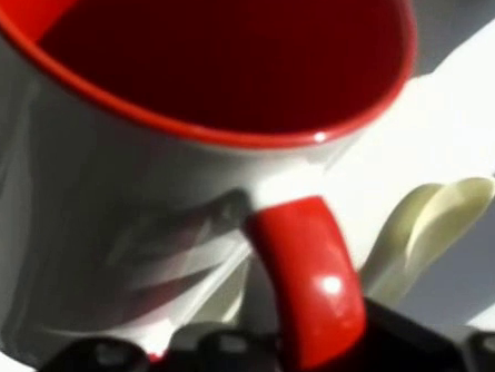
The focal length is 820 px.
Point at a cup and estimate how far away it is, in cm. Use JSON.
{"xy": [179, 26], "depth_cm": 17.9}
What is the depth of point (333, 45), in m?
0.16
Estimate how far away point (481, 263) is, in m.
0.43
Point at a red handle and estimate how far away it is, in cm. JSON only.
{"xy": [293, 232], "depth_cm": 13.1}
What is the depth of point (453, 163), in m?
0.37
